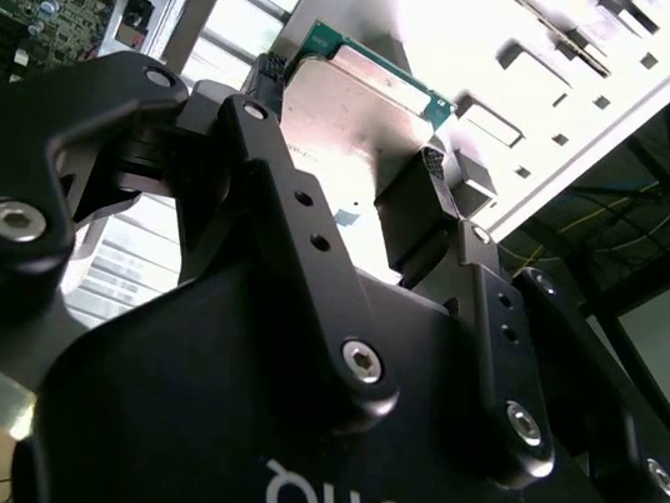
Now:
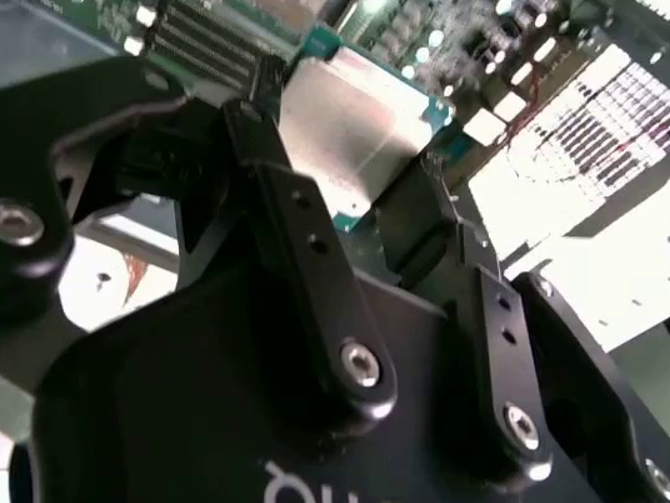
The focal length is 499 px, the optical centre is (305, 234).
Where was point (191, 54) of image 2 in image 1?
out of view
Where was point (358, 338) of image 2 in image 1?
on the gripper
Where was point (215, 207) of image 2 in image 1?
on the gripper
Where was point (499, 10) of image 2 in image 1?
out of view
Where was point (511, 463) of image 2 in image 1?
on the gripper
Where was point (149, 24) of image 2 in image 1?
out of view
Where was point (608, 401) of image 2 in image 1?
on the gripper
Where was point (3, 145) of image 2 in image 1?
on the gripper
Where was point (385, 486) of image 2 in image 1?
on the gripper
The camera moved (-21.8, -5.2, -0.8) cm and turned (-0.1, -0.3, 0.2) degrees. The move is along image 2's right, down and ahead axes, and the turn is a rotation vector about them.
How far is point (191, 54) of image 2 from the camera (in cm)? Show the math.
In image 1: out of view, so can't triangulate
Estimated depth ≈ 30.5 cm
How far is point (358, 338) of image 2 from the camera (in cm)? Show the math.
In image 1: it moves with the camera, so can't triangulate
Estimated depth ≈ 7.2 cm
